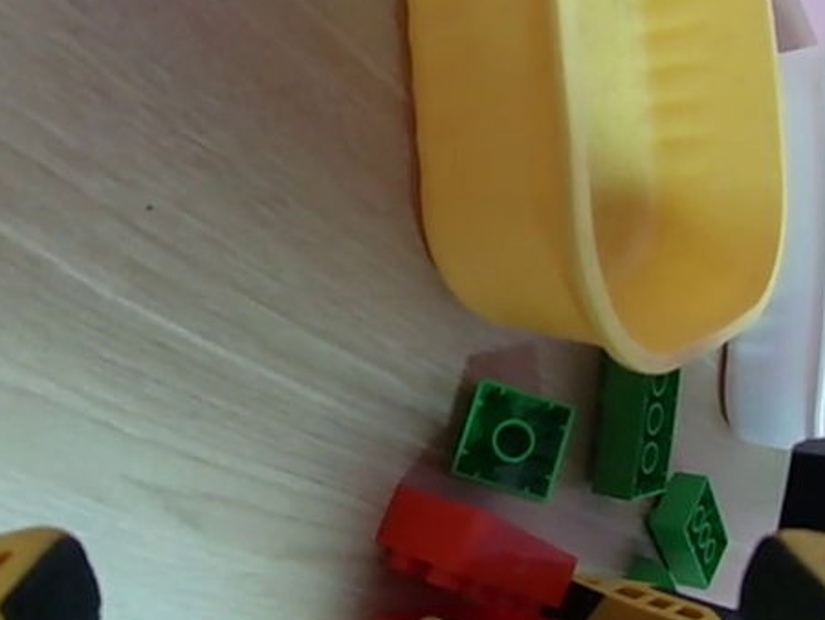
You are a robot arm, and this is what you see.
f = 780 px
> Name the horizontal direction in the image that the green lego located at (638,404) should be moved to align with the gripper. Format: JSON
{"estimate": "left"}
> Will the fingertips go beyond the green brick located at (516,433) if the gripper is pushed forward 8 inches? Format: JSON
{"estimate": true}
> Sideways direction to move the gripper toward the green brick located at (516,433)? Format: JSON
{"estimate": "right"}
